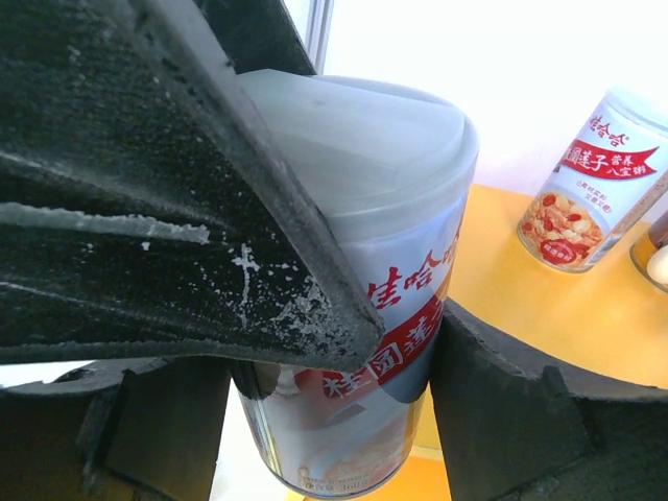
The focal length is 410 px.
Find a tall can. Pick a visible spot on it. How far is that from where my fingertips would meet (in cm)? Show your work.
Where the fingertips would meet: pixel (332, 296), depth ≈ 14.9 cm
Tall can: pixel (609, 177), depth ≈ 25.3 cm
Ahead = object depth - fingertip depth = 25.3 - 14.9 = 10.4 cm
Right of the fingertips ≈ 17.2 cm
Down from the fingertips ≈ -6.2 cm
Total distance = sqrt(ahead^2 + right^2 + down^2) = sqrt(10.4^2 + 17.2^2 + (-6.2)^2) = 21.0 cm
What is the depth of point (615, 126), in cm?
24.2
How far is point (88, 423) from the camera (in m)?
0.055
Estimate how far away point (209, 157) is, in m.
0.047
